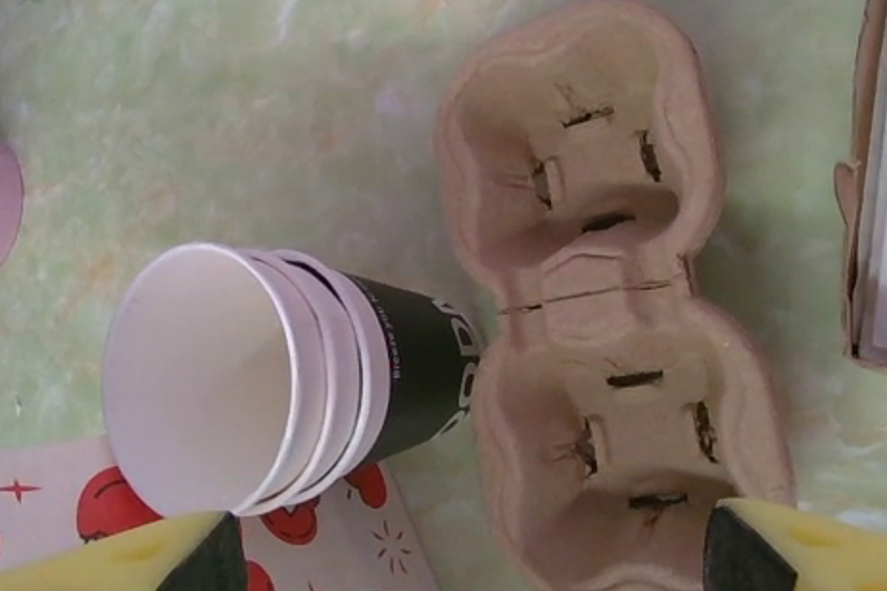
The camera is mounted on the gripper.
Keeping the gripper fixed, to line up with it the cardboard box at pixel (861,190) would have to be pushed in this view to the left.
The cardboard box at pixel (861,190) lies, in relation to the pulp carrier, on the right side of it in the image.
